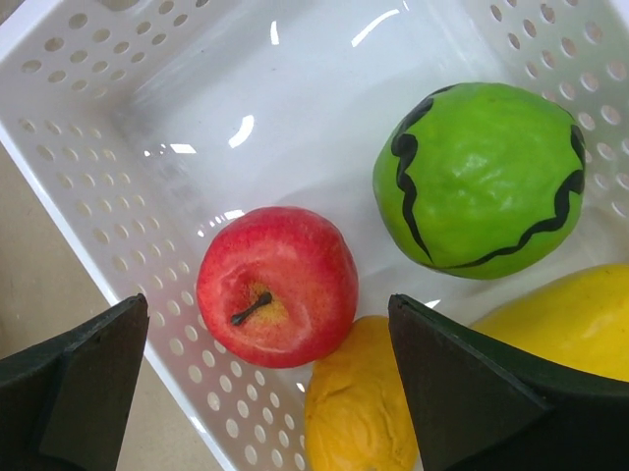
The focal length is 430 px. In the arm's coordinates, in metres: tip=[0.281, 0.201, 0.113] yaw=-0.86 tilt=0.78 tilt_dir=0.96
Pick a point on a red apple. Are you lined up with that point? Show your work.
Red apple: at (278, 274)
Where the gripper would land, going straight down: (284, 300)
Error right in the picture ~ -0.002 m
Error up in the picture ~ 0.011 m
Picture right, in the arm's axes = (cos(yaw), sin(yaw)) = (cos(-0.86), sin(-0.86)) = (0.652, -0.758)
Picture up, in the arm's axes = (-sin(yaw), cos(yaw)) = (0.758, 0.652)
Move = error right * picture right + error up * picture up = -0.002 * (0.652, -0.758) + 0.011 * (0.758, 0.652) = (0.007, 0.009) m
Goal = tip + move = (0.281, 0.201) + (0.007, 0.009) = (0.288, 0.210) m
Distance to move = sqrt(0.007**2 + 0.009**2) = 0.011 m
Lined up (within 0.02 m)? 0.011 < 0.02, so yes
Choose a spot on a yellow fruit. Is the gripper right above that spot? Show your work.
Yellow fruit: at (359, 426)
Where the gripper would land, going straight down: (284, 300)
Error right in the picture ~ 0.030 m
Error up in the picture ~ -0.055 m
Picture right, in the arm's axes = (cos(yaw), sin(yaw)) = (cos(-0.86), sin(-0.86)) = (0.652, -0.758)
Picture up, in the arm's axes = (-sin(yaw), cos(yaw)) = (0.758, 0.652)
Move = error right * picture right + error up * picture up = 0.030 * (0.652, -0.758) + (-0.055) * (0.758, 0.652) = (-0.022, -0.059) m
Goal = tip + move = (0.281, 0.201) + (-0.022, -0.059) = (0.259, 0.142) m
Distance to move = sqrt((-0.022)**2 + (-0.059)**2) = 0.063 m
Lined up (within 0.02 m)? 0.063 >= 0.02, so no
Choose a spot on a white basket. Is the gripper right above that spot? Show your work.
White basket: at (183, 112)
Where the gripper would land, going straight down: (284, 300)
Error right in the picture ~ -0.070 m
Error up in the picture ~ 0.093 m
Picture right, in the arm's axes = (cos(yaw), sin(yaw)) = (cos(-0.86), sin(-0.86)) = (0.652, -0.758)
Picture up, in the arm's axes = (-sin(yaw), cos(yaw)) = (0.758, 0.652)
Move = error right * picture right + error up * picture up = -0.070 * (0.652, -0.758) + 0.093 * (0.758, 0.652) = (0.025, 0.114) m
Goal = tip + move = (0.281, 0.201) + (0.025, 0.114) = (0.306, 0.315) m
Distance to move = sqrt(0.025**2 + 0.114**2) = 0.117 m
Lined up (within 0.02 m)? 0.117 >= 0.02, so no
